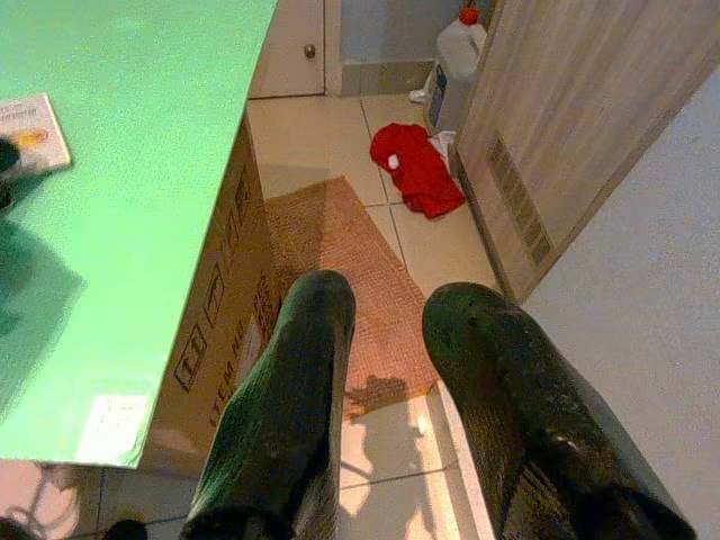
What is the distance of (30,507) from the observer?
25.62 inches

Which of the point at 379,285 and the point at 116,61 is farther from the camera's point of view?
the point at 379,285

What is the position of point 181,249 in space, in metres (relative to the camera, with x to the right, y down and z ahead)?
(-0.095, -0.010, 0.246)

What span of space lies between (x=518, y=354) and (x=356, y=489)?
0.701 metres

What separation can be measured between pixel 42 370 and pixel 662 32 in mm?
541

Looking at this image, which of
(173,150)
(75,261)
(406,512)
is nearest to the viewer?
(75,261)

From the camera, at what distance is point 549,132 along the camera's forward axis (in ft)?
2.012

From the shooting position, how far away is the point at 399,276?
2.846ft

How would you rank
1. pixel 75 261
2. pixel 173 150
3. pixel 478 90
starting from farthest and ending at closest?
pixel 478 90, pixel 173 150, pixel 75 261

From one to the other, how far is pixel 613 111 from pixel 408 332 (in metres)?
0.470

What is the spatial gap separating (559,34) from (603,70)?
4.11 inches

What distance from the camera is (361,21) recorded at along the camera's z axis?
3.173 feet

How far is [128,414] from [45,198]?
0.454 ft

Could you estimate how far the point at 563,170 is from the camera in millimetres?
593

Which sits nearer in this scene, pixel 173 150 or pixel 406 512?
pixel 173 150

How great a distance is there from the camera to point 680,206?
0.837ft

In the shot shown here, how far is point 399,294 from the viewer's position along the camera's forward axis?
2.785ft

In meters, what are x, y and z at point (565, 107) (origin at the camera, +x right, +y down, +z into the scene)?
(0.261, -0.202, 0.573)

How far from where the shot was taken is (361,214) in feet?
3.065

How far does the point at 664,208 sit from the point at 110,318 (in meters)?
0.309

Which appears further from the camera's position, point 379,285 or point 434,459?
point 379,285

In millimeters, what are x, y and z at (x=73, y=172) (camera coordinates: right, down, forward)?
(-167, -55, 266)

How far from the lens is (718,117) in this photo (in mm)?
231
